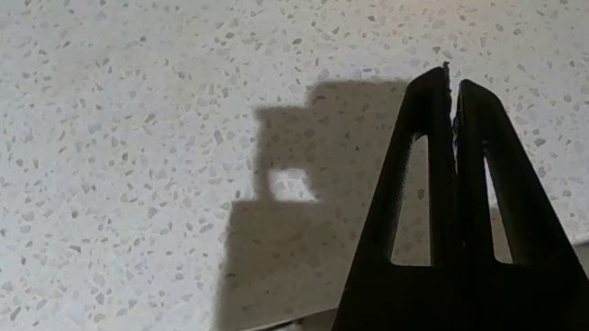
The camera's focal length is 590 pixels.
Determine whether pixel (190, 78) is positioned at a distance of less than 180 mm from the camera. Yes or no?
no
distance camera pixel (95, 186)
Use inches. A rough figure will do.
Relative to the camera, pixel (95, 186) sits at a depth of 11 in.
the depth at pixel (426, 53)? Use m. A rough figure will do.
The distance from the camera to pixel (426, 53) is 0.27 m.
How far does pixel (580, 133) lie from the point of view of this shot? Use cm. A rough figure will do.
Pixel (580, 133) has a depth from the camera of 24 cm.
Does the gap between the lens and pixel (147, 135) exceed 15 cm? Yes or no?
yes
